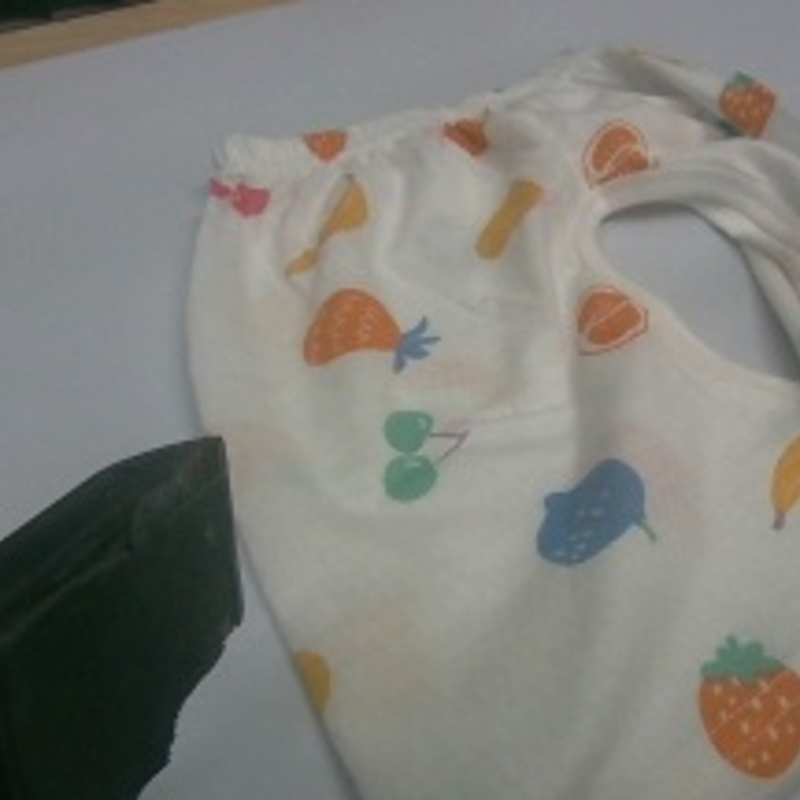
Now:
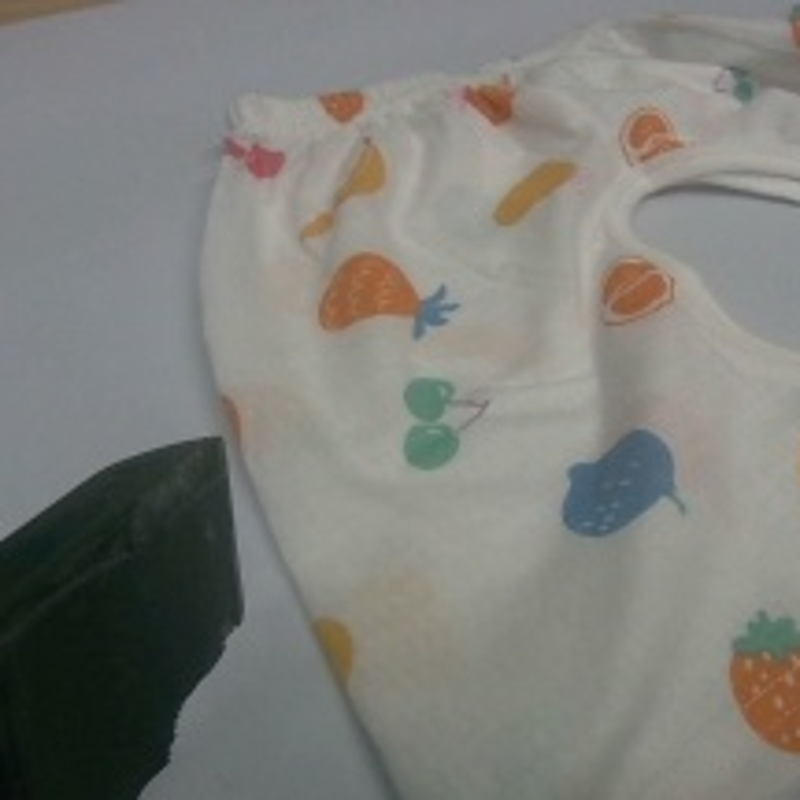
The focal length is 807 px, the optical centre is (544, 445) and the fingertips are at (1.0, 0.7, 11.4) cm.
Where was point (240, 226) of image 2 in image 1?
[226, 263]
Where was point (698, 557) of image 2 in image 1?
[668, 584]
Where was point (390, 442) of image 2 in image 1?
[371, 475]
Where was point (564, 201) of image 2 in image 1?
[535, 226]
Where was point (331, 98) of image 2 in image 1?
[315, 137]
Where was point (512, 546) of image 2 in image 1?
[487, 576]
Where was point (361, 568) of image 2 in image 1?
[340, 601]
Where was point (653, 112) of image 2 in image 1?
[622, 137]
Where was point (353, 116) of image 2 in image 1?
[336, 154]
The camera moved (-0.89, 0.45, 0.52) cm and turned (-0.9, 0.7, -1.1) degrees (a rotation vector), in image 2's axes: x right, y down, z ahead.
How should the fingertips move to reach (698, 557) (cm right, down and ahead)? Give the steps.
Same point in image 1: (668, 584)
Lens distortion: small
With the camera's turn undone = (668, 584) rotated by (0.9, -0.7, 1.1) degrees = (655, 573)
Shift in x = 655 - 698 = -43 px
Pixels from centre = 655 - 544 = 111 px
Depth = (focal length * move right - pixels from centre * move ahead) / shift = (807 * (-0.89) - 111 * 0.52) / (-43) = (-718.23 - 57.72) / (-43) = -775.95 / (-43) = 18.0 cm
Right of the camera = (x - centre x) * depth / focal length = (698 - 544) * 18.0 / 807 = 3.4 cm
Down from the camera = (y - centre y) * depth / focal length = (557 - 445) * 18.0 / 807 = 2.5 cm
From the fingertips = (right, down, depth) - fingertips = (3.4, 2.5, 18.0) - (1.0, 0.7, 11.4) = (2.4, 1.8, 6.6) cm
Between the fingers? no
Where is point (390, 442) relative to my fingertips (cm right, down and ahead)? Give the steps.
Same point in image 1: (371, 475)
Lens distortion: small
With the camera's turn undone = (371, 475) rotated by (0.9, -0.7, 1.1) degrees = (360, 459)
Shift in x = 360 - 390 = -30 px
Pixels from centre = 360 - 544 = -184 px
Depth = (focal length * move right - pixels from centre * move ahead) / shift = (807 * (-0.89) - (-184) * 0.52) / (-30) = (-718.23 - (-95.68)) / (-30) = -622.55 / (-30) = 20.8 cm
Right of the camera = (x - centre x) * depth / focal length = (390 - 544) * 20.8 / 807 = -4.0 cm
Down from the camera = (y - centre y) * depth / focal length = (442 - 445) * 20.8 / 807 = -0.1 cm
From the fingertips = (right, down, depth) - fingertips = (-4.0, -0.1, 20.8) - (1.0, 0.7, 11.4) = (-5.0, -0.8, 9.4) cm
Between the fingers? no
